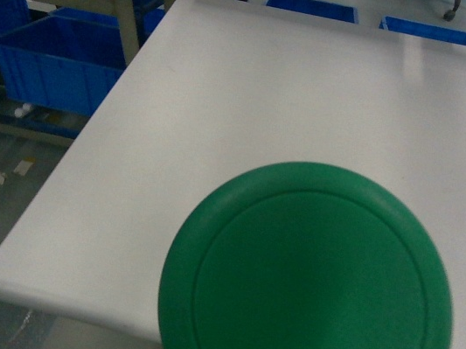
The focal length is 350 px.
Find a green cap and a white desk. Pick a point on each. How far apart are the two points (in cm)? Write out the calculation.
Green cap: pixel (305, 291), depth ≈ 7.1 cm
White desk: pixel (249, 103), depth ≈ 40.2 cm
Difference in the image plane ≈ 14.4 cm
Depth difference = 40.2 - 7.1 = 33.1 cm
Distance = sqrt(difference in the image plane^2 + depth difference^2) = sqrt(14.4^2 + 33.1^2) = 36.1 cm
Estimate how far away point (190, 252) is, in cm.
7.2
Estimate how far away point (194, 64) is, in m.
0.440
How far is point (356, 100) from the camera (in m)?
0.427
